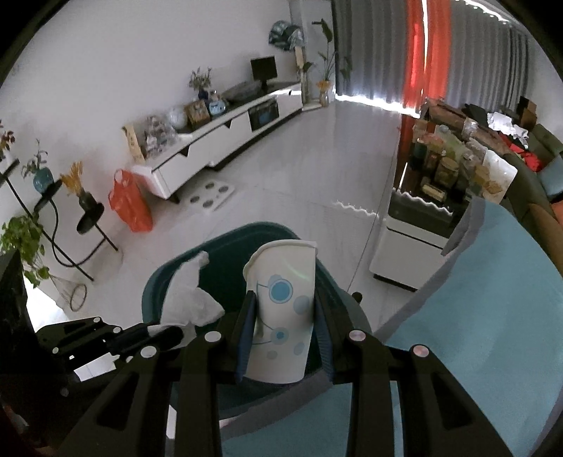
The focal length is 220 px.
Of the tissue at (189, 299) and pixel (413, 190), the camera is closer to the tissue at (189, 299).
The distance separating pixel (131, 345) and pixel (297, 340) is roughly 12 cm.
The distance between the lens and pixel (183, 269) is 16 cm.
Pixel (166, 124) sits 119 cm from the camera.
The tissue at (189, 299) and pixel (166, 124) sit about 157 cm from each other.
